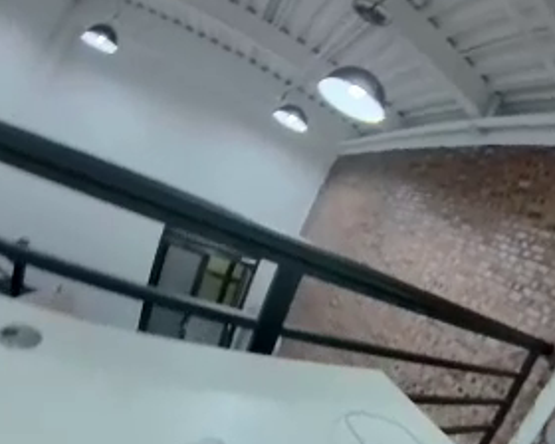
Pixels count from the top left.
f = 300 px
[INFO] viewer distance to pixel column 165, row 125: 16.9 feet
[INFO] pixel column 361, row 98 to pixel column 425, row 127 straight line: 5.1 feet
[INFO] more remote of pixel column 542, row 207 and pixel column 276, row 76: pixel column 276, row 76
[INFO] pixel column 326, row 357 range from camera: 10.7 feet
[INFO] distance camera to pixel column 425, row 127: 10.2 feet
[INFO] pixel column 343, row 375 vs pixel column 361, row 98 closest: pixel column 343, row 375
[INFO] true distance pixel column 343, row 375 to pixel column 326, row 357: 9.7 feet
